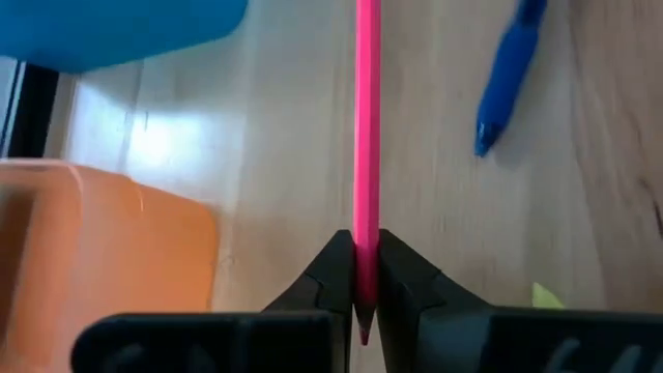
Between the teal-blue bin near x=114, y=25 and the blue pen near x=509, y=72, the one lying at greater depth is the teal-blue bin.
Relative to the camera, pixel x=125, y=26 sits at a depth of 0.17 metres.
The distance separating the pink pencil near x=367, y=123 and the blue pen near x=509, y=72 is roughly 0.06 metres.
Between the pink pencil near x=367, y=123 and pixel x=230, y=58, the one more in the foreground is the pink pencil near x=367, y=123.
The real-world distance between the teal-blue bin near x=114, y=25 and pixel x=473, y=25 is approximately 0.18 metres.
